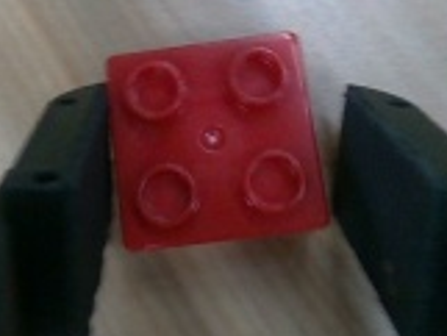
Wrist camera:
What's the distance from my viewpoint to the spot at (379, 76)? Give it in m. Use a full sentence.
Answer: The spot at (379, 76) appears at a camera distance of 0.116 meters.
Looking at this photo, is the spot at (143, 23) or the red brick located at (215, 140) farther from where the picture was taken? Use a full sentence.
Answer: From the camera's viewpoint, the farther of the spot at (143, 23) and the red brick located at (215, 140) is the spot at (143, 23).
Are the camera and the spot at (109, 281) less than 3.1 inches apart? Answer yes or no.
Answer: No
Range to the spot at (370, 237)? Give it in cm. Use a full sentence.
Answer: The estimated depth of the spot at (370, 237) from the camera is 8.7 centimeters.
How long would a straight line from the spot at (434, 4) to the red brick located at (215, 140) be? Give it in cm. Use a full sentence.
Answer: The segment joining the spot at (434, 4) and the red brick located at (215, 140) has a length of 6.1 centimeters.
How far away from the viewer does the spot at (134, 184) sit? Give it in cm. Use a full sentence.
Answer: From where the picture was taken, the spot at (134, 184) is about 8.2 centimeters away.
